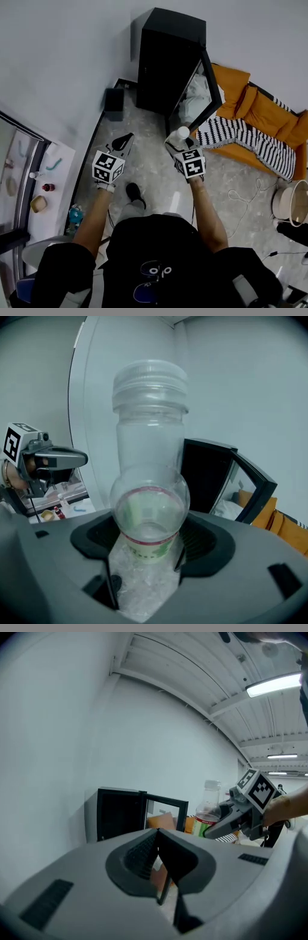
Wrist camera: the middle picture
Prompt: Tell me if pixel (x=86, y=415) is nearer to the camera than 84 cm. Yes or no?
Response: yes

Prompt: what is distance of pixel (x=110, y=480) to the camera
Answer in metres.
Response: That's 0.738 m.

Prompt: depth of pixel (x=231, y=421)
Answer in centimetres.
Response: The depth is 61.1 cm.

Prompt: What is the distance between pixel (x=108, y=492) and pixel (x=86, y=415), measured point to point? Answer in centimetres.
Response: It's about 63.4 cm.

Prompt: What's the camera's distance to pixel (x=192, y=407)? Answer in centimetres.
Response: 82.7 cm, roughly.

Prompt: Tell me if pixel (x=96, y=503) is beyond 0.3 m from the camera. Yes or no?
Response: yes

